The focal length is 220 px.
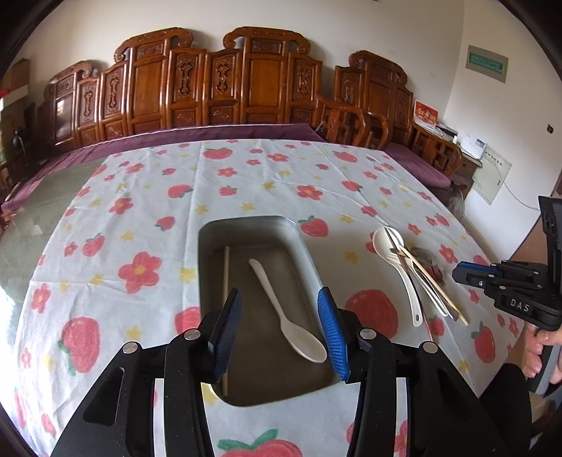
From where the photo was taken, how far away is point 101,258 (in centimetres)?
25.0

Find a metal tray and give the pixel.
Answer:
(207, 267)

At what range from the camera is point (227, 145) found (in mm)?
574

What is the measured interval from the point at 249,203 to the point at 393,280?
27.6 cm

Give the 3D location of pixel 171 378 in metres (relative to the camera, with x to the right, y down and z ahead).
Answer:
(-0.034, 0.044, 0.051)

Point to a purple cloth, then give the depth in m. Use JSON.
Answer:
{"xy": [211, 134], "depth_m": 0.945}

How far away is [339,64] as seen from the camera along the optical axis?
3.423 feet

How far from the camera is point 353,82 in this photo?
1.10 meters

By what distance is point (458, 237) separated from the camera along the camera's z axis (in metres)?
0.41

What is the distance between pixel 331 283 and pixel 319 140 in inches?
36.82

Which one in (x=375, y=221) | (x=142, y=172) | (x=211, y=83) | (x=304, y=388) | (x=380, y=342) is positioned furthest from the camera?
(x=211, y=83)

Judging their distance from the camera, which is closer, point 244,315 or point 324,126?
point 244,315

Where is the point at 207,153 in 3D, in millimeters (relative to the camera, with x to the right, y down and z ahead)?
(-194, -229, 522)

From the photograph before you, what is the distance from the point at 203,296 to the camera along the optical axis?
20.4 centimetres

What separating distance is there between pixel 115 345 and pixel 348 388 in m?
0.27

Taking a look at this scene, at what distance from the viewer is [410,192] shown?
52.7cm

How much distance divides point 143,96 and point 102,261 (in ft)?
3.92

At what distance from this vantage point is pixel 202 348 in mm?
73

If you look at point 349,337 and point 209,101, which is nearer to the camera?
point 349,337

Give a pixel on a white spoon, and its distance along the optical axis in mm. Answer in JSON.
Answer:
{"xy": [281, 313], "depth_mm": 233}
